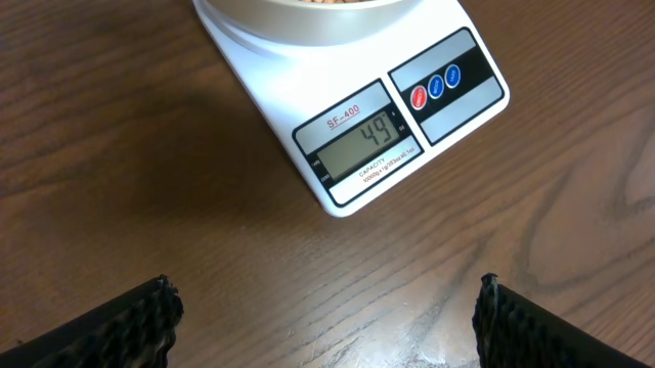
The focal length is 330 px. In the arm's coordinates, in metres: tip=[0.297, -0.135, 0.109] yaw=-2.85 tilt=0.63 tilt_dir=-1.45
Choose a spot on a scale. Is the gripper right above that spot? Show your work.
Scale: at (372, 101)
Going straight down, the gripper lands at: (305, 267)
Error right in the image ~ 0.038 m
Error up in the image ~ 0.103 m
Image right, in the arm's axes = (cos(yaw), sin(yaw)) = (cos(-2.85), sin(-2.85)) = (-0.958, -0.287)
Image up, in the arm's axes = (-sin(yaw), cos(yaw)) = (0.287, -0.958)
Move = error right * image right + error up * image up = 0.038 * (-0.958, -0.287) + 0.103 * (0.287, -0.958) = (-0.007, -0.110) m
Goal = tip + move = (0.297, -0.135) + (-0.007, -0.110) = (0.290, -0.245) m
Distance to move = sqrt((-0.007)**2 + (-0.110)**2) = 0.110 m
Lined up (within 0.02 m)? 0.110 >= 0.02, so no
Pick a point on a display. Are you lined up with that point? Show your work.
Display: at (374, 134)
Going straight down, the gripper lands at: (305, 267)
Error right in the image ~ 0.040 m
Error up in the image ~ 0.083 m
Image right, in the arm's axes = (cos(yaw), sin(yaw)) = (cos(-2.85), sin(-2.85)) = (-0.958, -0.287)
Image up, in the arm's axes = (-sin(yaw), cos(yaw)) = (0.287, -0.958)
Move = error right * image right + error up * image up = 0.040 * (-0.958, -0.287) + 0.083 * (0.287, -0.958) = (-0.014, -0.091) m
Goal = tip + move = (0.297, -0.135) + (-0.014, -0.091) = (0.283, -0.226) m
Distance to move = sqrt((-0.014)**2 + (-0.091)**2) = 0.092 m
Lined up (within 0.02 m)? 0.092 >= 0.02, so no
